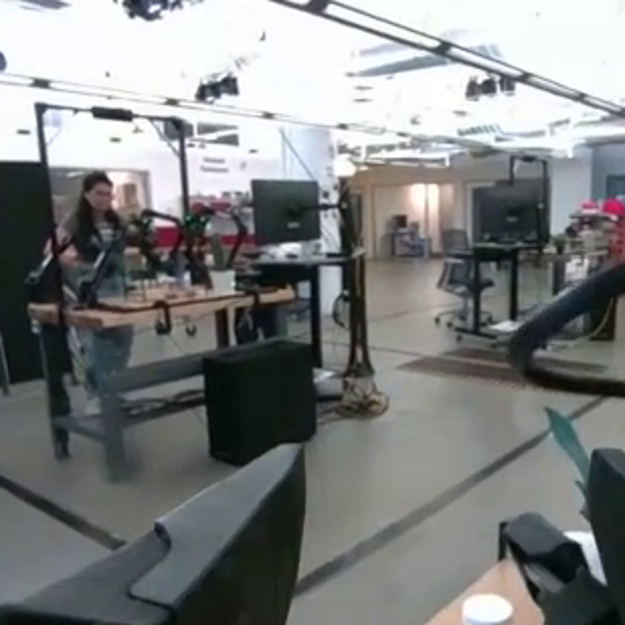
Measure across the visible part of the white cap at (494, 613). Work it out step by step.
Real span ~ 2.7 cm
Endpoints: (462, 613), (512, 613)
Span in the image = 512 - 462 = 50 px
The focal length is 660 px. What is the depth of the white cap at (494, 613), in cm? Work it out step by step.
Depth = focal length * real span / span in the image = 660 * 2.7 / 50 = 35.6 cm
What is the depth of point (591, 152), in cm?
560.7
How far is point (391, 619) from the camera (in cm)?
213.7
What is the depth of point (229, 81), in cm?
479.8
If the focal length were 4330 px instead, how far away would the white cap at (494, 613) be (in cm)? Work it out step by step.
Depth = focal length * real span / span in the image = 4330 * 2.7 / 50 = 233.8 cm
